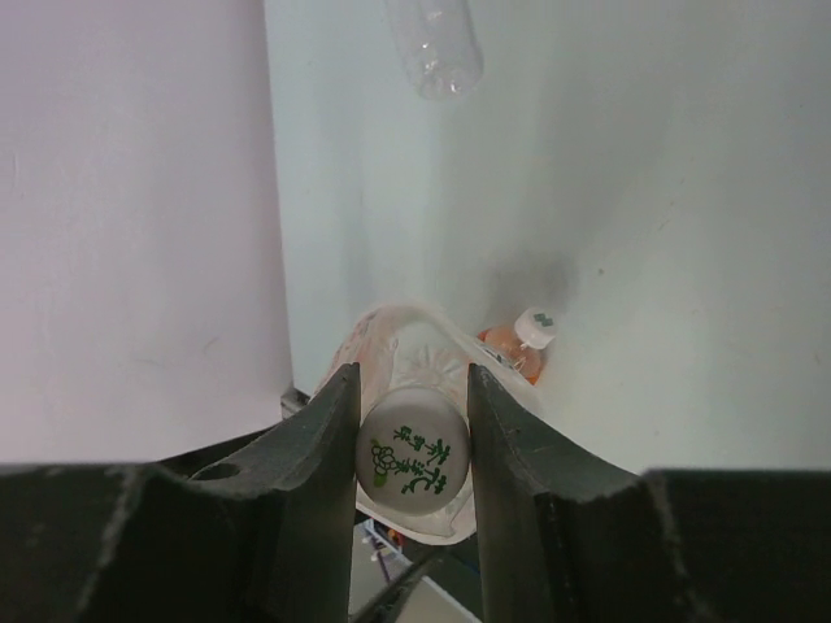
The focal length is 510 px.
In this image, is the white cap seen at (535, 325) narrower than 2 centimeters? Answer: nope
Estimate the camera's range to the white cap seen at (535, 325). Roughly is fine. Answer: ~39 centimeters
